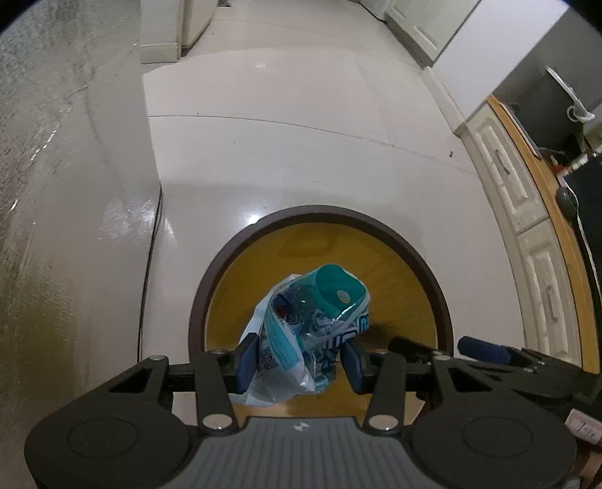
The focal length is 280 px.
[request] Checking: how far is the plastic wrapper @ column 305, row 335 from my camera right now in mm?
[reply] 127mm
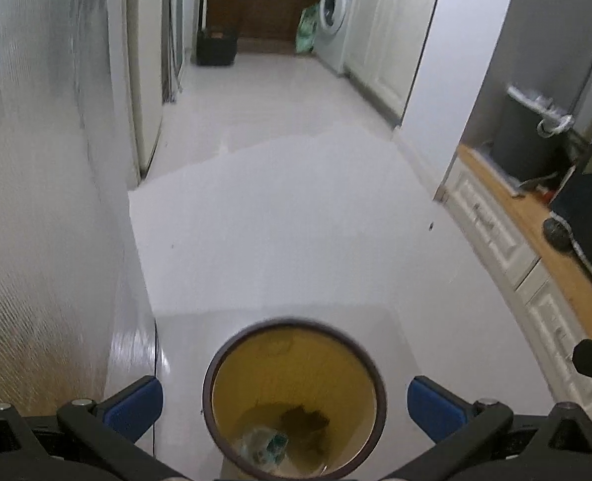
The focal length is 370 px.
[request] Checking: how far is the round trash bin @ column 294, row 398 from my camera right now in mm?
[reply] 663mm
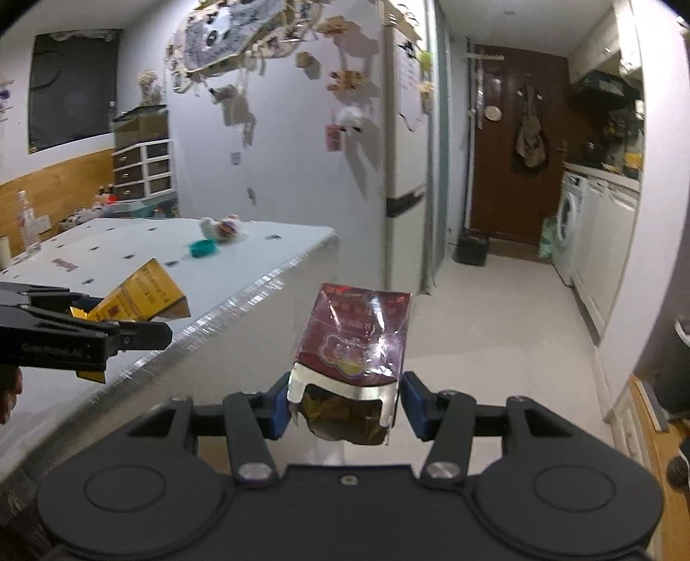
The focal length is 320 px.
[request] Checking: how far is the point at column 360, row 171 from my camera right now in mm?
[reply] 1063mm
